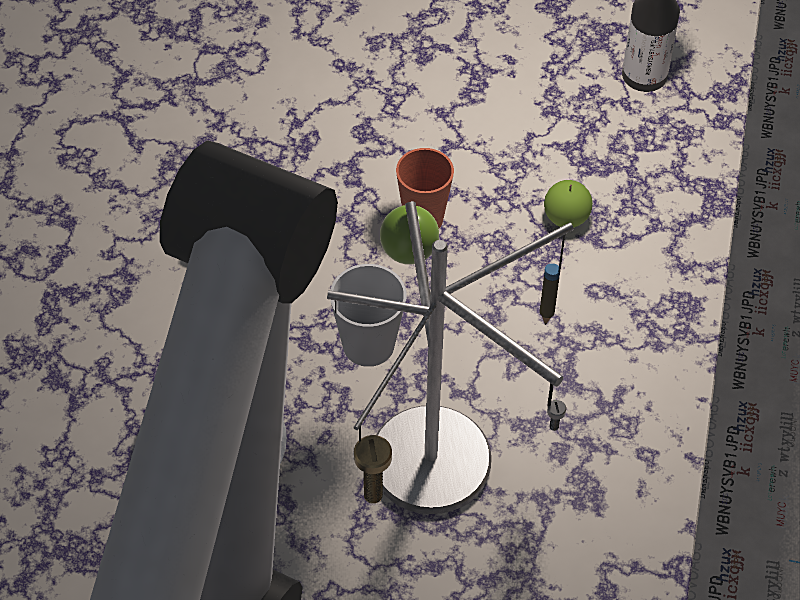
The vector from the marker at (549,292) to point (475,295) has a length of 0.3 m.
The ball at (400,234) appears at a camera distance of 2.0 m.
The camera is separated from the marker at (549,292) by 2.0 m.
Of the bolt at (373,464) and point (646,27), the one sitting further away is point (646,27).
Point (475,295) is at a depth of 2.3 m.
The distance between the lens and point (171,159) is 2.4 m.
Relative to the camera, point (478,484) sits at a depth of 2.1 m.
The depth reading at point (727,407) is 3.0 m.
